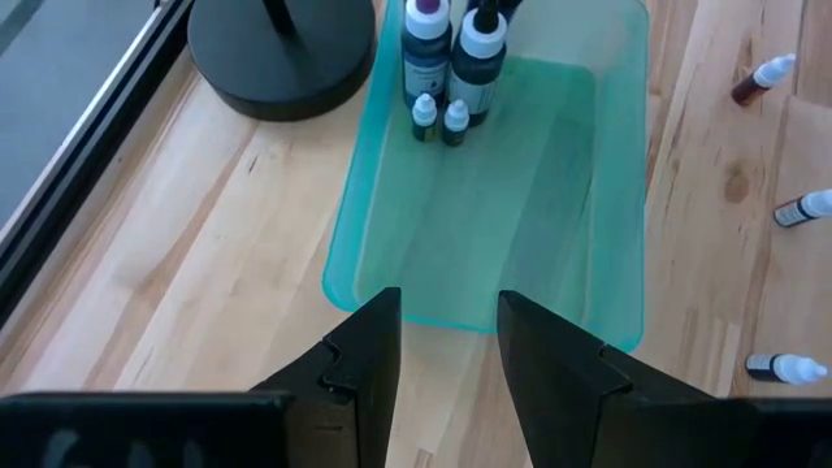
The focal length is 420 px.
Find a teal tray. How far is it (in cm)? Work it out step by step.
Pixel: (507, 212)
Edges: (357, 141), (643, 176)
Size in pixels = √((643 − 357)² + (176 − 141)²) = 288 px
Actual size ≈ 22.9 cm
Distance = focal length × actual size / size in pixels = 420 × 22.9 / 288 = 33.4 cm
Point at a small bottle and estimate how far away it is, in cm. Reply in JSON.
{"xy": [772, 70], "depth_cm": 31.9}
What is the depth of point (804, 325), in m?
0.30
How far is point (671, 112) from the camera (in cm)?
35.2
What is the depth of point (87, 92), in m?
1.36
